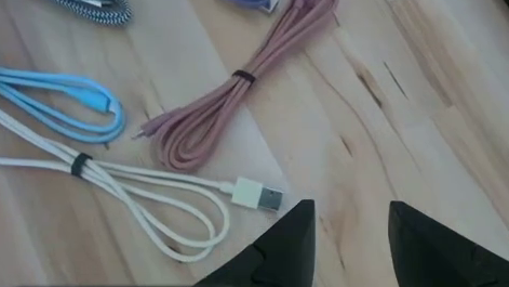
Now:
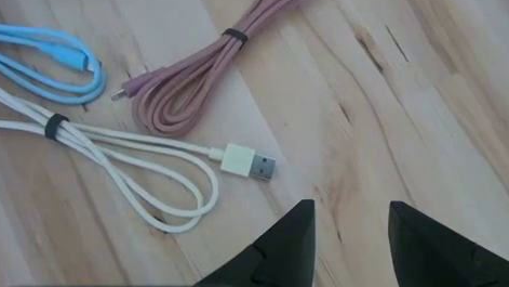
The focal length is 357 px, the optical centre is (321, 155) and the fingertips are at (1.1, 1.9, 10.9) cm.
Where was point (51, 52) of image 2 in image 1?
[77, 96]
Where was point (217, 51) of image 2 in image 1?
[228, 91]
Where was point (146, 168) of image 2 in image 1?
[163, 201]
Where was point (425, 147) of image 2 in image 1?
[422, 177]
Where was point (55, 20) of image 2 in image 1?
[81, 66]
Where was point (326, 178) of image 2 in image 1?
[330, 208]
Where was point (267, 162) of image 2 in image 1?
[274, 195]
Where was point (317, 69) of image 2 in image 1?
[320, 106]
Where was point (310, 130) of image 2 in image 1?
[314, 163]
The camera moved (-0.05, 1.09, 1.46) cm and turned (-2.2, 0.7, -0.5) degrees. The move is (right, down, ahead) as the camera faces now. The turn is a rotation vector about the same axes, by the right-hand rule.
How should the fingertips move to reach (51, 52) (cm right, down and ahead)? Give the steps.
Match in image 1: (77, 96)
Lens distortion: small
Without the rotation = (77, 96) rotated by (2.2, -0.7, 0.5) degrees = (69, 79)
Shift in y = 79 - 52 = 27 px
Pixels from centre = 79 - 155 = -76 px
Depth = (focal length * move down - pixels from centre * move ahead) / shift = (357 * 1.09 - (-76) * 1.46) / 27 = (389.13 - (-110.96)) / 27 = 500.09 / 27 = 18.5 cm
Right of the camera ≈ -14.2 cm
Down from the camera ≈ -5.4 cm
Offset = (right, down, depth) - fingertips = (-14.2, -5.4, 18.5) - (1.1, 1.9, 10.9) = (-15.3, -7.3, 7.6) cm
Between the fingers? no
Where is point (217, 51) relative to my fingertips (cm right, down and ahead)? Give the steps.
Match in image 1: (228, 91)
Lens distortion: small
Without the rotation = (228, 91) rotated by (2.2, -0.7, 0.5) degrees = (223, 76)
Shift in y = 76 - 51 = 25 px
Pixels from centre = 76 - 155 = -79 px
Depth = (focal length * move down - pixels from centre * move ahead) / shift = (357 * 1.09 - (-79) * 1.46) / 25 = (389.13 - (-115.34)) / 25 = 504.47 / 25 = 20.2 cm
Right of the camera = (x - centre x) * depth / focal length = (217 - 321) * 20.2 / 357 = -5.9 cm
Down from the camera = (y - centre y) * depth / focal length = (51 - 155) * 20.2 / 357 = -5.9 cm
Offset = (right, down, depth) - fingertips = (-5.9, -5.9, 20.2) - (1.1, 1.9, 10.9) = (-7.0, -7.8, 9.3) cm
Between the fingers? no
